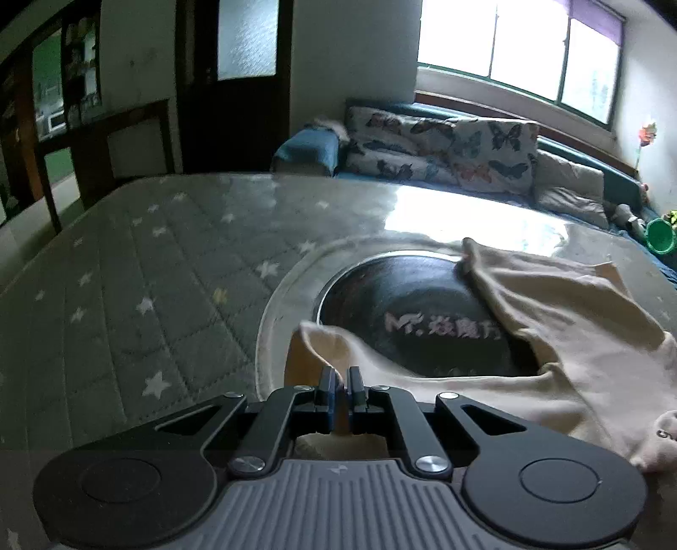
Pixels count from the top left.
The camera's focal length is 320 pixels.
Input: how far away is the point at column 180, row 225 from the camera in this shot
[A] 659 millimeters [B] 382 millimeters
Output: [B]
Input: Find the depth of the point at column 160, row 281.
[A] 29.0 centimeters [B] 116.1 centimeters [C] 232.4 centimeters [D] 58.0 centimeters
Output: [A]
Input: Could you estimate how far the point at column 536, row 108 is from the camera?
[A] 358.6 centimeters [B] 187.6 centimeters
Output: [B]
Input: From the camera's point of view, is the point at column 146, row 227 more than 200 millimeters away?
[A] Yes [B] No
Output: [A]
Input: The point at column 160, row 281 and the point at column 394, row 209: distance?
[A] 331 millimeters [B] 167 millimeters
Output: [A]
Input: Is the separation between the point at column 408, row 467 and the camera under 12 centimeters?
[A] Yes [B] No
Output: [A]
